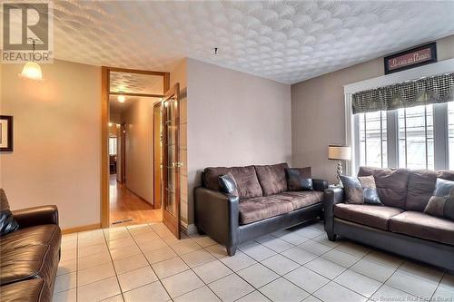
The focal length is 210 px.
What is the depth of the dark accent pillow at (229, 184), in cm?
286.3
